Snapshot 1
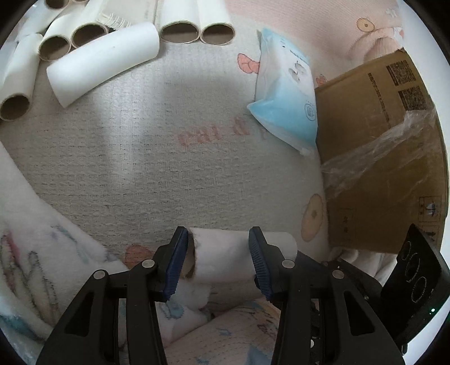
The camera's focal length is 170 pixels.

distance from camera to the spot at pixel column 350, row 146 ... 16.6 cm
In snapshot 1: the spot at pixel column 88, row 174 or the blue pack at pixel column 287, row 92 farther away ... the blue pack at pixel column 287, row 92
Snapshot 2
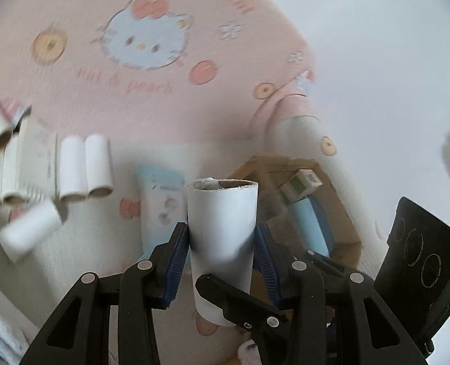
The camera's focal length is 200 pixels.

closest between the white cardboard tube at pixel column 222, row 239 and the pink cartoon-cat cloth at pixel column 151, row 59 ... the white cardboard tube
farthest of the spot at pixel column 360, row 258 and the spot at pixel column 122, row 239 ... the spot at pixel column 360, row 258
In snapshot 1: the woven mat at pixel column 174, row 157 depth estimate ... 13.9 cm
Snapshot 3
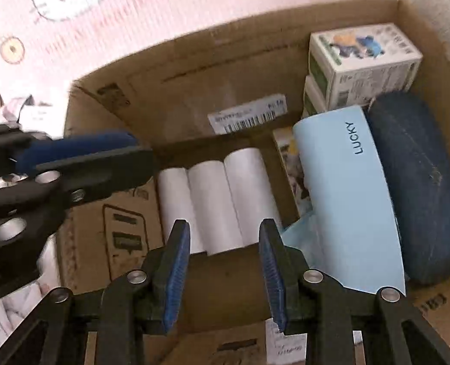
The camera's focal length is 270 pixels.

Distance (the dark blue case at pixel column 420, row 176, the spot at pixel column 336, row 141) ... 7.9 cm
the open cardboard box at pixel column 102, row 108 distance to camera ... 21.1 cm
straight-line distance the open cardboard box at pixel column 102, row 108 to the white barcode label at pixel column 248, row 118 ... 14.8 cm
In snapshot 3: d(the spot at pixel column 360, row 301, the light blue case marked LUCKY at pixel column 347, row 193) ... 13.0 cm
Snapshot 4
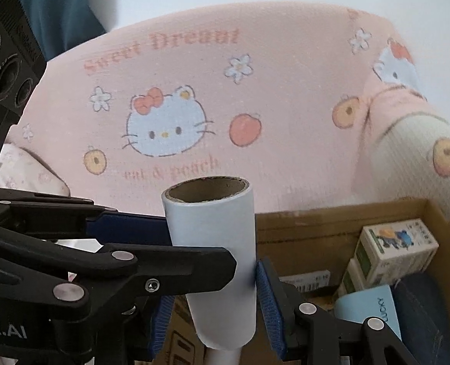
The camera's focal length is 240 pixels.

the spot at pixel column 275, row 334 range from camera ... 7.0 cm
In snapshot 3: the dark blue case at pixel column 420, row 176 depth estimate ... 16.9 cm
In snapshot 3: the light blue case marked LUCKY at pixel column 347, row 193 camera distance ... 18.6 cm
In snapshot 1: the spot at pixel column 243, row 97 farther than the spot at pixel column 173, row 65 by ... 3.2 cm
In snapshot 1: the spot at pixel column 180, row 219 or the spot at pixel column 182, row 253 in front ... the spot at pixel column 182, row 253
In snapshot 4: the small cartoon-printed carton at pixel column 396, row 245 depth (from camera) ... 17.5 cm
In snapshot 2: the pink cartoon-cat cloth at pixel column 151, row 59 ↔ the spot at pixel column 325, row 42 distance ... 57.9 cm
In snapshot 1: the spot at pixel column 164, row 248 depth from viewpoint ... 9.0 cm
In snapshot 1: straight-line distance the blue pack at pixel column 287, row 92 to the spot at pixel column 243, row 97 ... 4.9 cm
